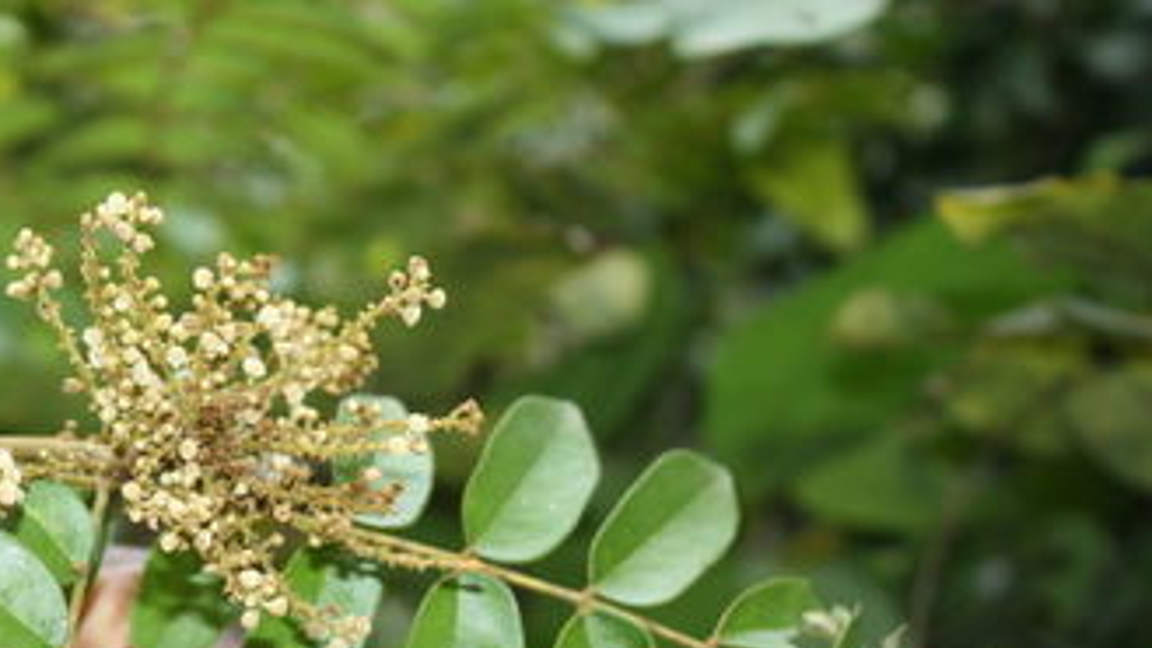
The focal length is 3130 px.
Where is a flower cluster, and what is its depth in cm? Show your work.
Pixel: (225, 408)
Edge pixels: (22, 232), (369, 628)
Apparent size = sqrt((369 - 22)^2 + (628 - 232)^2) = 527 px
Physical size: about 8.9 cm
Depth = focal length * physical size / apparent size = 3130 * 8.9 / 527 = 52.9 cm
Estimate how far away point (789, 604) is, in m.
0.593
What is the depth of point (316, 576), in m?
0.570
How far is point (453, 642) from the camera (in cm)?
56.1
